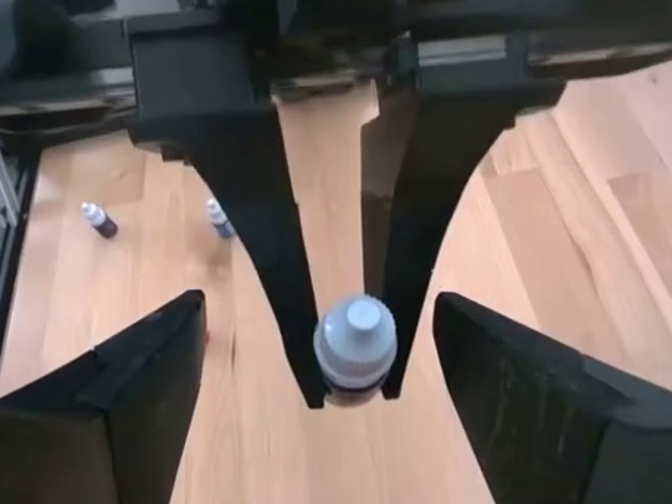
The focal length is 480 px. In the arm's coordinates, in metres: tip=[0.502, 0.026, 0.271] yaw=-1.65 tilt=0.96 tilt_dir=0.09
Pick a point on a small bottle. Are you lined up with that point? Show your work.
Small bottle: pixel (94, 215)
Where the gripper would land if lowered straight down: (321, 327)
Error right in the picture ≈ -0.246 m
Error up in the picture ≈ 0.234 m
Picture right, in the arm's axes = (cos(yaw), sin(yaw)) = (cos(-1.65), sin(-1.65)) = (-0.079, -0.997)
Picture up, in the arm's axes = (-sin(yaw), cos(yaw)) = (0.997, -0.079)
Move = error right × picture right + error up × picture up = -0.246 × (-0.079, -0.997) + 0.234 × (0.997, -0.079) = (0.253, 0.227) m
New position = tip + move = (0.502, 0.026) + (0.253, 0.227) = (0.755, 0.253) m
Distance to move = √(0.253² + 0.227²) = 0.340 m
Lined up (within 0.02 m)? 0.340 ≥ 0.02, so no
